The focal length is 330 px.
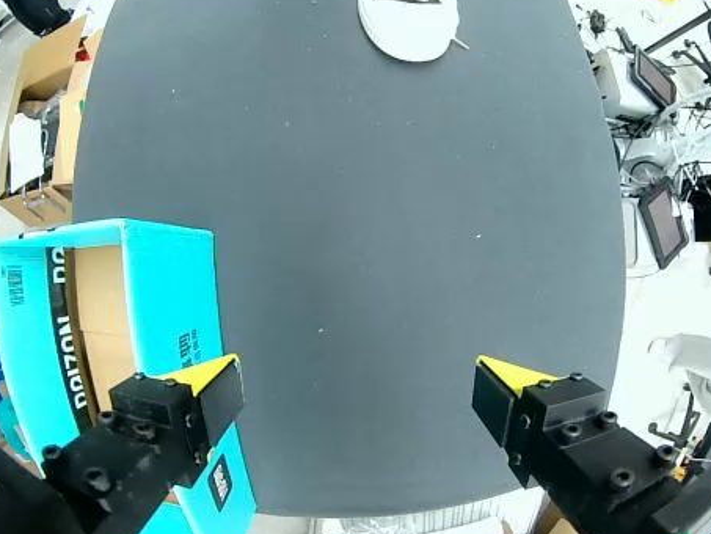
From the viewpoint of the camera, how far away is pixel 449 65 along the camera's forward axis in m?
0.299

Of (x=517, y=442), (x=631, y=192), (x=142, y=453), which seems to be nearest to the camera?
(x=142, y=453)

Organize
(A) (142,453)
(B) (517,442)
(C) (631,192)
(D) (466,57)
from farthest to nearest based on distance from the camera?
(C) (631,192), (D) (466,57), (B) (517,442), (A) (142,453)

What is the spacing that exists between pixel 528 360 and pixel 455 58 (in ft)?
1.125

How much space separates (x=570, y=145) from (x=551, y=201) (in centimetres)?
7.8

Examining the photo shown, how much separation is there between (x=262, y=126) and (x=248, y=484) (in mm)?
404

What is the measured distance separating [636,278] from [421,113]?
121.0cm

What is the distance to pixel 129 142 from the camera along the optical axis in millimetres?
299

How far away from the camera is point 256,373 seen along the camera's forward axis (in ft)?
1.050

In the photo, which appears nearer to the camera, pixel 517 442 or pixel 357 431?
pixel 517 442

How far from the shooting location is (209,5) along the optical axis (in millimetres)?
286

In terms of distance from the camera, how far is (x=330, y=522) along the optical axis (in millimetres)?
339

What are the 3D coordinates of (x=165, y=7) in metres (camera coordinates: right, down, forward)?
(-0.258, -0.340, 0.284)

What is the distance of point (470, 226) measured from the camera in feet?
1.026

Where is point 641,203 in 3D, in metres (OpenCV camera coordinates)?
(0.904, -0.182, 0.745)

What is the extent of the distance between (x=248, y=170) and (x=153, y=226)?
13.0cm

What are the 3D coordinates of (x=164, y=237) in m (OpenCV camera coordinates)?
(-0.141, -0.019, 0.215)

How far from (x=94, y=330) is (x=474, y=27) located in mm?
583

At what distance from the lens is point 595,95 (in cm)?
30.3

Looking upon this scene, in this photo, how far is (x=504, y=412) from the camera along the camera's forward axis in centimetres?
8.4

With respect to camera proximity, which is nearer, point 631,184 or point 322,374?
point 322,374

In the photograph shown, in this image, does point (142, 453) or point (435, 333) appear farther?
point (435, 333)

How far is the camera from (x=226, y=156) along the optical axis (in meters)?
0.303
